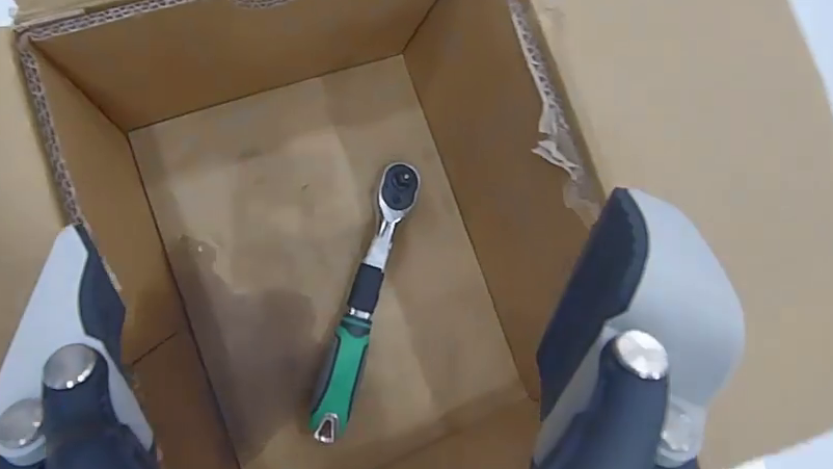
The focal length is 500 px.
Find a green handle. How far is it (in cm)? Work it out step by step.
Position in the image: (342, 372)
Edge pixels: (322, 440), (357, 318)
Size in the image = √((357 - 322)² + (440 - 318)²) = 127 px
True size ≈ 8.4 cm
Depth = focal length · true size / size in the image = 500 · 8.4 / 127 = 33.1 cm
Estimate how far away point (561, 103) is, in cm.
25.3
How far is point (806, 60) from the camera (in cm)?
24.3
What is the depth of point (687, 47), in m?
0.247
